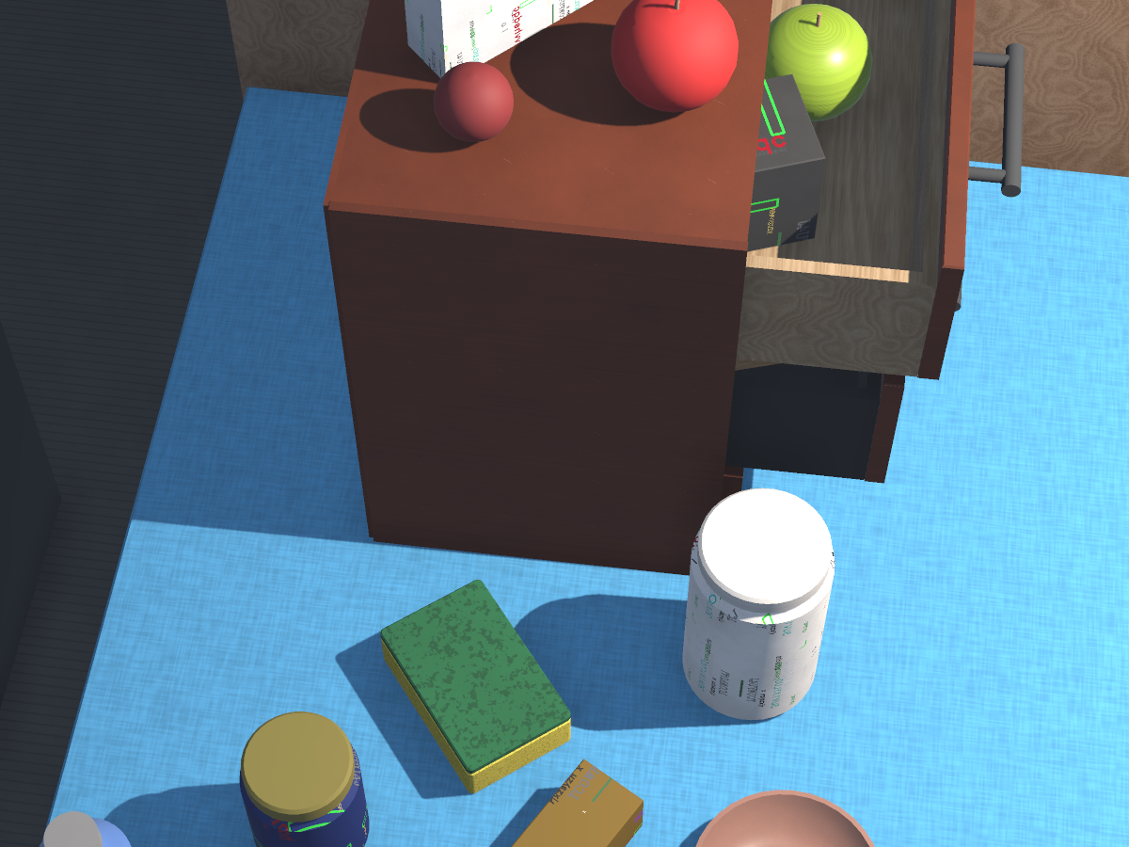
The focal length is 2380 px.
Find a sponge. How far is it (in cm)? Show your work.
Position in the image: (475, 685)
Endpoints: (426, 605), (526, 763)
Size in pixels = √((526 − 426)² + (763 − 605)²) = 187 px
Physical size ≈ 11.7 cm
Distance = focal length × physical size ÷ size in pixels = 2380 × 11.7 ÷ 187 = 148.9 cm
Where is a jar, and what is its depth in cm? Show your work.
Position in the image: (756, 603)
Endpoints: (688, 597), (826, 610)
Size in pixels = √((826 − 688)² + (610 − 597)²) = 139 px
Physical size ≈ 8.1 cm
Distance = focal length × physical size ÷ size in pixels = 2380 × 8.1 ÷ 139 = 138.7 cm
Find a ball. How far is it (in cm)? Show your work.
Position in the image: (473, 102)
Endpoints: (473, 61), (473, 141)
Size in pixels = 141 − 61 = 80 px
Physical size ≈ 4.2 cm
Distance = focal length × physical size ÷ size in pixels = 2380 × 4.2 ÷ 80 = 125.0 cm
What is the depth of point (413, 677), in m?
1.46
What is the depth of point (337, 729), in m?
1.37
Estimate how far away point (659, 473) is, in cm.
143.9
